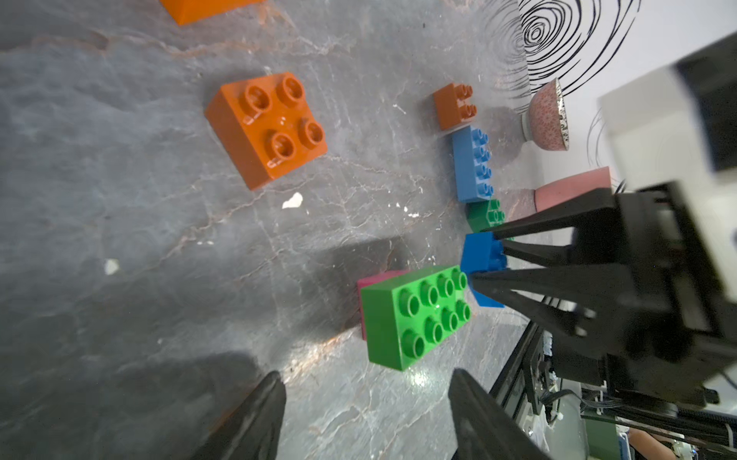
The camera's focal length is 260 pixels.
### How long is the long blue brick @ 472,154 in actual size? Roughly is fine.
7 cm.

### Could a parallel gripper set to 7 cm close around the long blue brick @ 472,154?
Yes.

